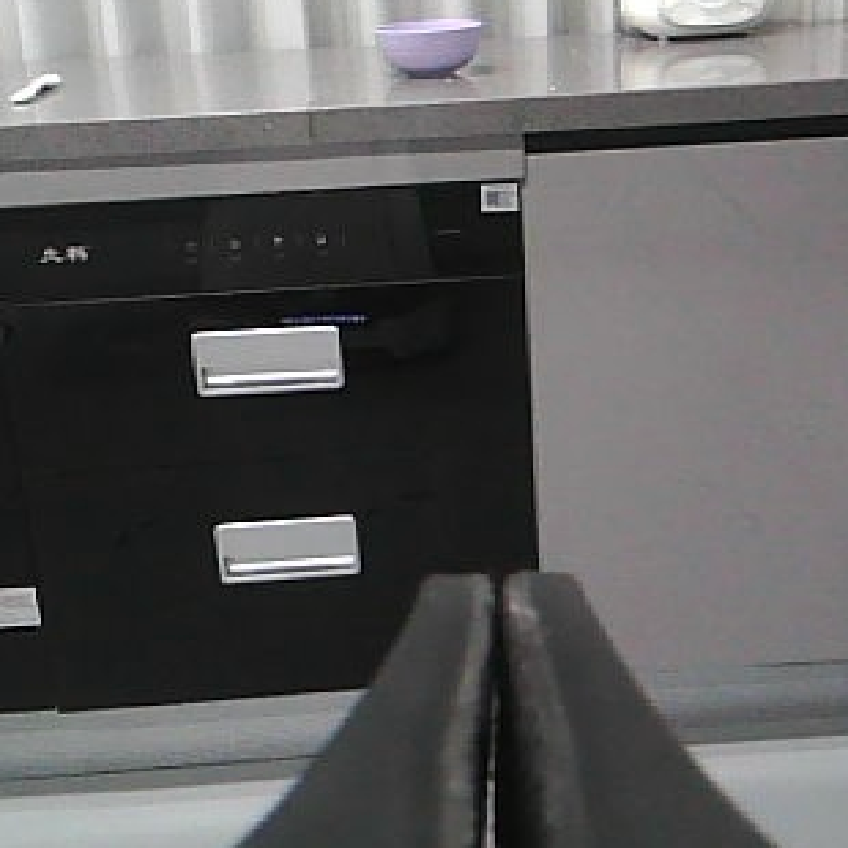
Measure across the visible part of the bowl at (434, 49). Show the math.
Real size ≈ 11.2 cm
Edge pixels: (381, 49), (477, 49)
Size in pixels = 477 − 381 = 96 px
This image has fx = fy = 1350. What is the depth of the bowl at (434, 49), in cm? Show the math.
Distance from the camera = focal length × real size / size in pixels = 1350 × 11.2 / 96 = 157.5 cm
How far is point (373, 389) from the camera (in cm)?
153.2
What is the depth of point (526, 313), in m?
1.510
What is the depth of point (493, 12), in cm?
204.6
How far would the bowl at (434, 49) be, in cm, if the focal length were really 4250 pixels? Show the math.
Distance from the camera = focal length × real size / size in pixels = 4250 × 11.2 / 96 = 495.8 cm
